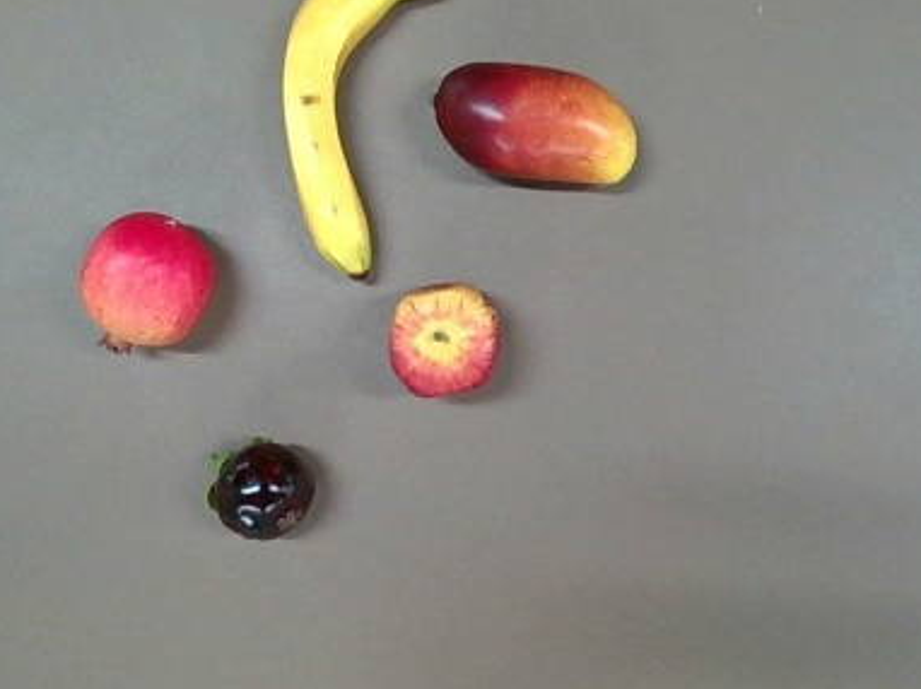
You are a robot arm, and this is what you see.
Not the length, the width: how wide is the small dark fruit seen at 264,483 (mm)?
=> About 62 millimetres, judging by the image.
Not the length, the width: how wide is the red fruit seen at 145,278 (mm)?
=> About 77 millimetres, judging by the image.
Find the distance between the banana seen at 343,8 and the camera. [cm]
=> The banana seen at 343,8 sits about 54.6 centimetres away.
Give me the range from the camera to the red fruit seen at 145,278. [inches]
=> About 20.9 inches.
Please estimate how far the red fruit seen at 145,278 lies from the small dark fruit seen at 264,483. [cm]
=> The distance is about 13.7 centimetres.
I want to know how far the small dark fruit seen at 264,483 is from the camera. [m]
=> Around 0.564 metres.
